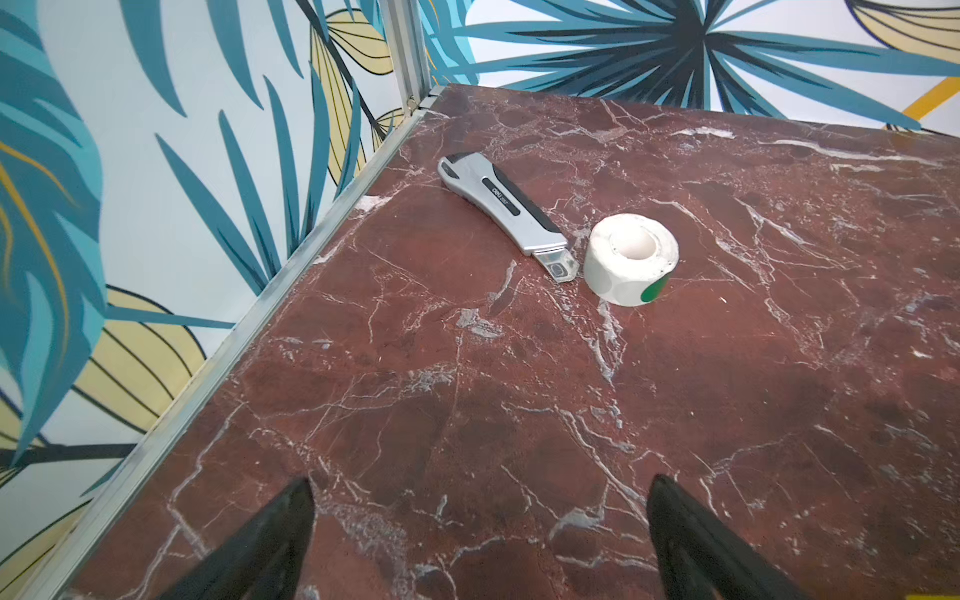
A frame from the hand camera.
Does the grey utility knife at pixel (506, 208) lie left or right of the jaws? right
How far off is the white tape roll at pixel (631, 258) from the fingertips in each gripper direction? Give it in inches. right by 4.1, then up by 0.4, then forward by 5.8
Tell me how much farther the gripper must advance to line up with the grey utility knife at pixel (506, 208). Give it in inches. 7.9
The grey utility knife at pixel (506, 208) relative to the end effector axis, up/down, as seen from the wrist camera? Give it in inches. up by 1.2
